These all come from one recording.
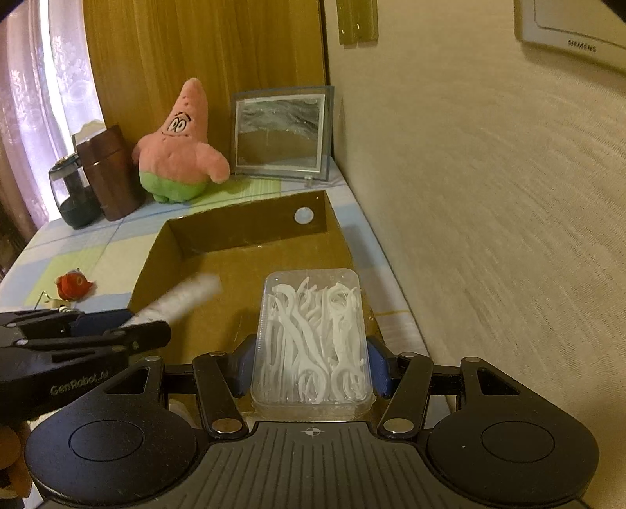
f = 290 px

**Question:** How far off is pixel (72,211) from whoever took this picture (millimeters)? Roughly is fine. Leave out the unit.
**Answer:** 492

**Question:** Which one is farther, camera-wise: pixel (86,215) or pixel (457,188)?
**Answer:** pixel (86,215)

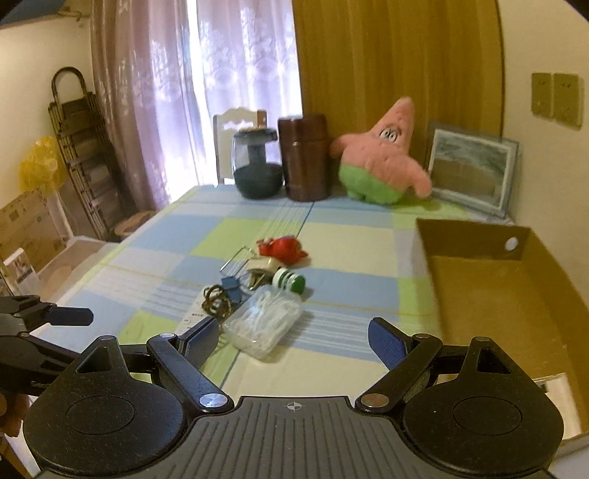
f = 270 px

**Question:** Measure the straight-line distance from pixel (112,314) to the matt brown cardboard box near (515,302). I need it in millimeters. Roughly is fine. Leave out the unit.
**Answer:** 582

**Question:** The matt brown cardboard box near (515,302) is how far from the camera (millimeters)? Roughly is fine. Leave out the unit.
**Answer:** 283

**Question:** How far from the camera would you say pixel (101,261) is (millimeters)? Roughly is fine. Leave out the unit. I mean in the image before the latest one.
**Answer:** 418

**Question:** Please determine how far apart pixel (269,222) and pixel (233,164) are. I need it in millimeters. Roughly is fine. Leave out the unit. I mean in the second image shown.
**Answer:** 213

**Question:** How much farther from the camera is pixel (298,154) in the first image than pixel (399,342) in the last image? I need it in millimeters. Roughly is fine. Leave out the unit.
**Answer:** 407

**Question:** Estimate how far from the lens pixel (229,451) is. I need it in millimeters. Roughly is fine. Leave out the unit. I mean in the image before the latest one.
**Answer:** 48

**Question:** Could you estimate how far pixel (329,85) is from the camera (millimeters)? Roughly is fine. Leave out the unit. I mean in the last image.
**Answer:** 549

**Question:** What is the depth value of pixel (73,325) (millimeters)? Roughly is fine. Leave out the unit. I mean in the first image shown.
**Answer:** 156

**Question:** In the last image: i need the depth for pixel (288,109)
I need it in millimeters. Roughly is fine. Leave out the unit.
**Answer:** 1391

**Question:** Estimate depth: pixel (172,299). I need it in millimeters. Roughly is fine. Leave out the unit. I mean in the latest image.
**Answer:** 371

